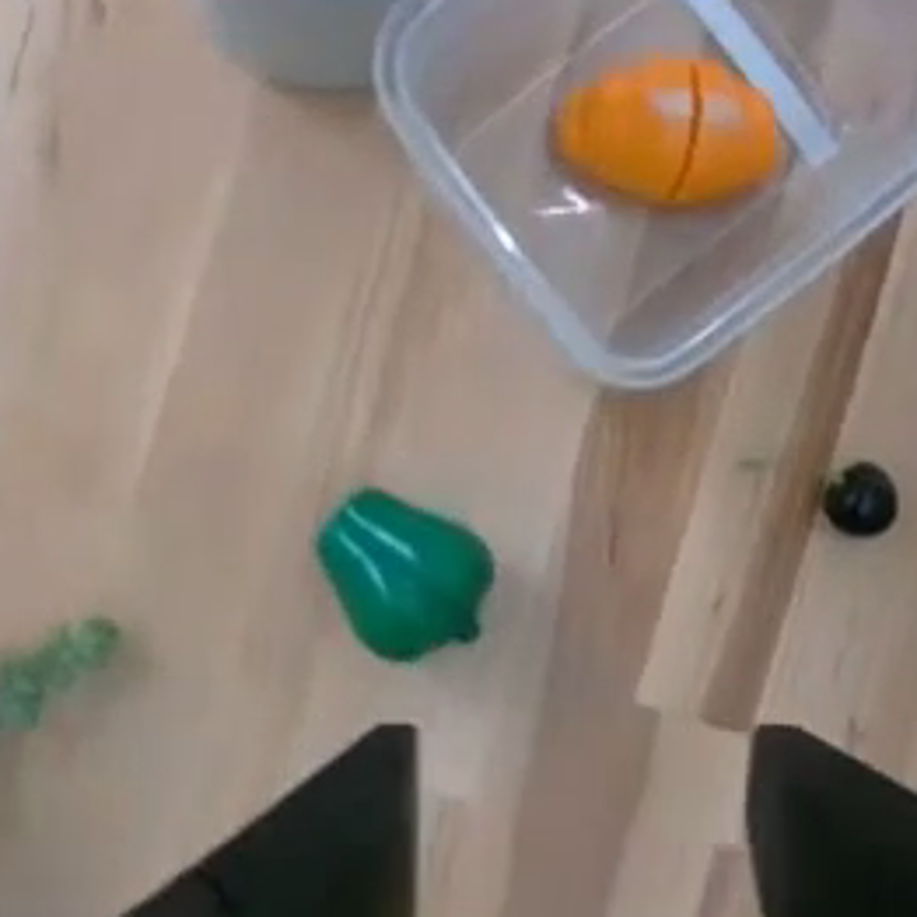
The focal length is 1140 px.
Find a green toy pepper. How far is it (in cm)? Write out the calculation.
Position in the image: (404, 558)
Edges: (317, 546), (478, 615)
Apparent size = sqrt((478 - 317)**2 + (615 - 546)**2) = 175 px
Actual size ~ 5.4 cm
Distance = focal length * actual size / apparent size = 1140 * 5.4 / 175 = 35.2 cm
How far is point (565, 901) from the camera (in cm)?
40.0
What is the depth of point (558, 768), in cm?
39.7
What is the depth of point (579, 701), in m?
0.396
